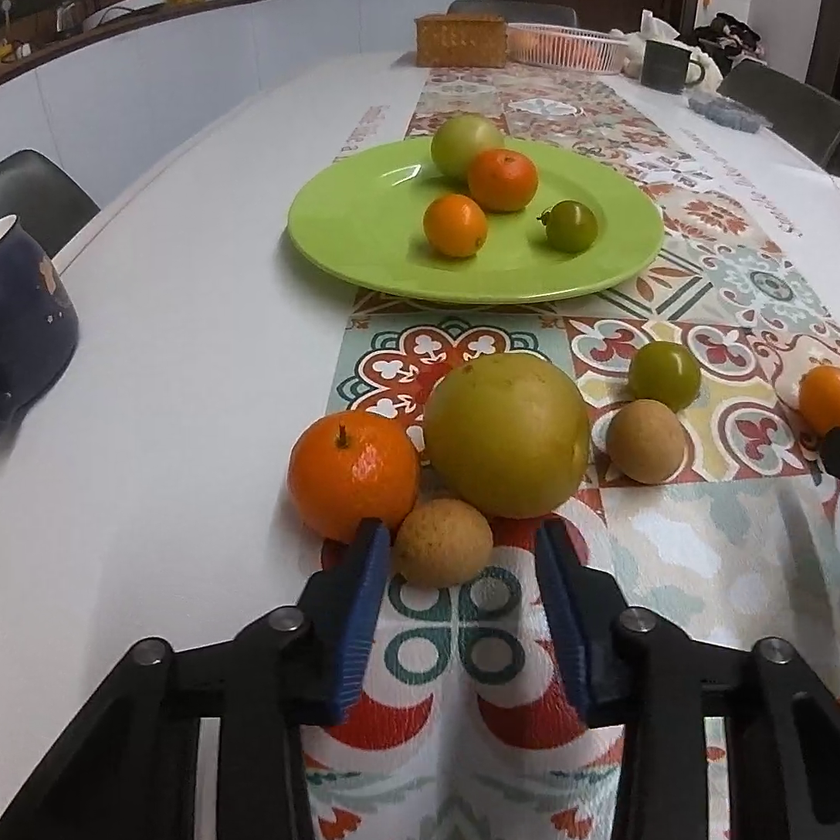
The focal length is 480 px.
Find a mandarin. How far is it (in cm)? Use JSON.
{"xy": [355, 473], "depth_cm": 12.6}
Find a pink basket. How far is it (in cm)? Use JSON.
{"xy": [567, 45], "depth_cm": 65.5}
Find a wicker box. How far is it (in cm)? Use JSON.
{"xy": [461, 39], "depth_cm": 63.7}
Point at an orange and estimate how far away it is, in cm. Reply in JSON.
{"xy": [834, 398], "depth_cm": 15.6}
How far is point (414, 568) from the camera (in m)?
0.12
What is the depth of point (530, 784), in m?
0.10
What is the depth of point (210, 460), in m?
0.16
